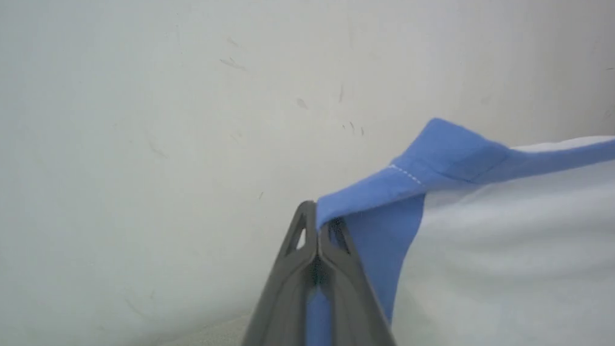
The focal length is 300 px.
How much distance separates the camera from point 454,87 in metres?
0.463

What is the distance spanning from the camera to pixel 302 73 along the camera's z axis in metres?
0.400

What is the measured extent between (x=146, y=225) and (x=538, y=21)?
0.682 m

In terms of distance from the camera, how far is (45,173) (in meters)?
0.351

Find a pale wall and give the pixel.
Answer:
[123,107]

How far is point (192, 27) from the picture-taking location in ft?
1.139

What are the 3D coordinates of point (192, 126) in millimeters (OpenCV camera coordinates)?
(-152, -61, 401)

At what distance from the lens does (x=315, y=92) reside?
0.415 m

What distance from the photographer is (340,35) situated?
38.8cm

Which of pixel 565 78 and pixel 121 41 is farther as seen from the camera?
pixel 565 78

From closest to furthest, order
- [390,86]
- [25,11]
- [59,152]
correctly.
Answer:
[25,11] → [59,152] → [390,86]

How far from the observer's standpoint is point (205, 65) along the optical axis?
0.370 m

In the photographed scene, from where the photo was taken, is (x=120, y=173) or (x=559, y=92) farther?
(x=559, y=92)

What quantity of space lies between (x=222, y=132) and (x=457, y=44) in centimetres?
37.0

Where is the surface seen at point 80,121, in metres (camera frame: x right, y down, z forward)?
(-0.272, -0.062, 0.365)

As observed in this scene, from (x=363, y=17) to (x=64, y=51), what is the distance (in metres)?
0.351

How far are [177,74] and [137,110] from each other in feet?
0.221

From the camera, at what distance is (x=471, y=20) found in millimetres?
417
